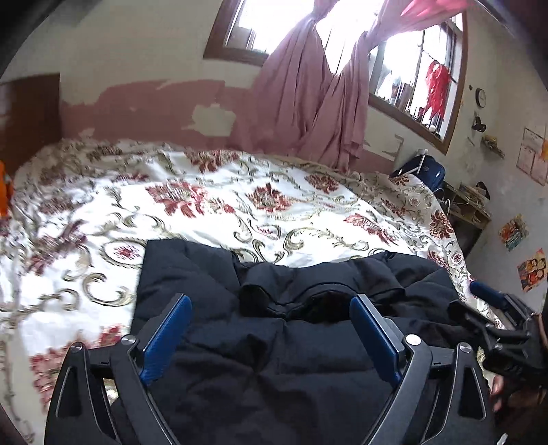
What distance is the spot at (96, 155) from the camera at (centimeters)? No need to be exact. Use a full sentence.
The photo places the spot at (96, 155) at a depth of 57 cm.
How far away does the spot at (311, 310) sit from the point where this was shot (centimeters)? No need to be exact. Use a full sentence.
The depth of the spot at (311, 310) is 25 cm.
What's the range from the camera to the spot at (216, 181) (centimeters)? No need to be exact. Use a full sentence.
From the viewpoint of this photo, the spot at (216, 181) is 65 cm away.
What is the Euclidean distance between the spot at (96, 155) and the spot at (283, 252) (centimeters)? No need to be exact. Use a full sentence.
The segment joining the spot at (96, 155) and the spot at (283, 252) has a length of 80 cm.
Length of the straight line joining the spot at (235, 137) and the spot at (311, 310) (centimeters)? No need to be exact. Use a full sentence.
As the crow flies, the spot at (235, 137) to the spot at (311, 310) is 93 cm.
How far does the spot at (235, 137) lie from the point of view of this shot (centimeters)? No need to be exact. Use a full sentence.
The range from the camera to the spot at (235, 137) is 94 cm.
Need the closer of the spot at (283, 252) and the spot at (398, 354) to the camera. Use a full sentence.
Comparing the spot at (283, 252) with the spot at (398, 354), the nearer to the camera is the spot at (398, 354).
